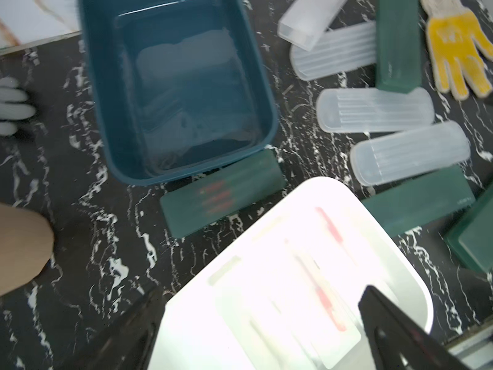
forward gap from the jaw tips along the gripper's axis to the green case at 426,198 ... 23.8 cm
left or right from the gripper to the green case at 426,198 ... right
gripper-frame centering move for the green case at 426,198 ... 27.6 cm to the right and 9.7 cm down
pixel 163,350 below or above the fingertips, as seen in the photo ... below
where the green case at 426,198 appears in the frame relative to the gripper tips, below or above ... above
